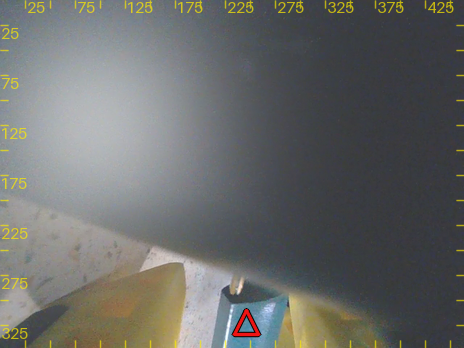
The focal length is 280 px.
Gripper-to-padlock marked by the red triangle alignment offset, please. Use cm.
right: 0.4, down: 1.2
